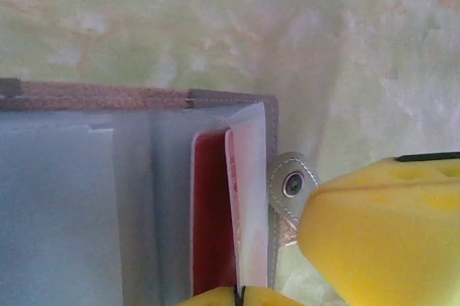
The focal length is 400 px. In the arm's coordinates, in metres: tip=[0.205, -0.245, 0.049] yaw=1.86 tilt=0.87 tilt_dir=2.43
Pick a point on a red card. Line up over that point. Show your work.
Red card: at (210, 211)
Going straight down, the gripper lands at: (168, 255)
Error right in the picture ~ 0.007 m
Error up in the picture ~ 0.014 m
Picture right, in the arm's axes = (cos(yaw), sin(yaw)) = (cos(1.86), sin(1.86)) = (-0.285, 0.958)
Picture up, in the arm's axes = (-sin(yaw), cos(yaw)) = (-0.958, -0.285)
Move = error right * picture right + error up * picture up = 0.007 * (-0.285, 0.958) + 0.014 * (-0.958, -0.285) = (-0.015, 0.003) m
Goal = tip + move = (0.205, -0.245) + (-0.015, 0.003) = (0.190, -0.242) m
Length of the move = sqrt((-0.015)**2 + 0.003**2) = 0.015 m
Lined up already (within 0.02 m)? 0.015 < 0.02, so yes
